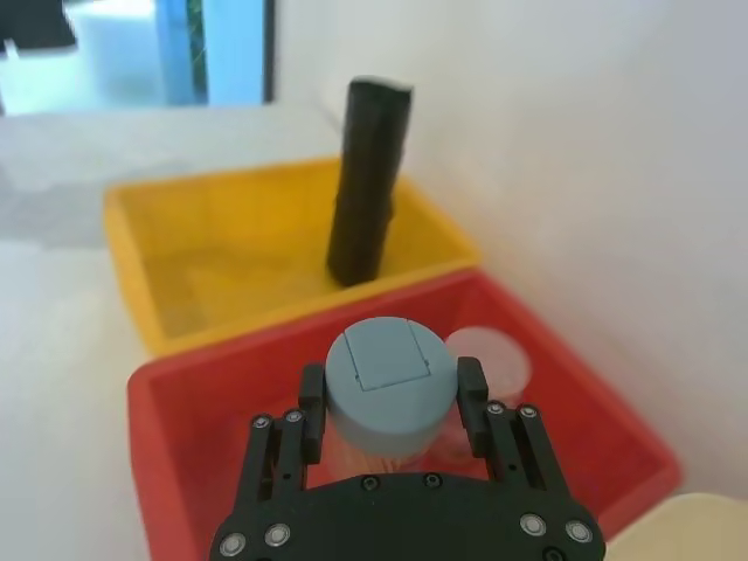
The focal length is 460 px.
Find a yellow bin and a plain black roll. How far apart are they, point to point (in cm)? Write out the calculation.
Yellow bin: at (219, 251), depth: about 41.2 cm
Plain black roll: at (378, 113), depth: about 29.2 cm
Gap across the image: about 16.3 cm
Depth gap = 41.2 - 29.2 = 12.0 cm
Distance = sqrt(gap across the image^2 + depth gap^2) = sqrt(16.3^2 + 12.0^2) = 20.2 cm
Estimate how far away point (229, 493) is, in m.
0.258
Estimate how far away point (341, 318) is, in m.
0.284
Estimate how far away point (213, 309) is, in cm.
36.2
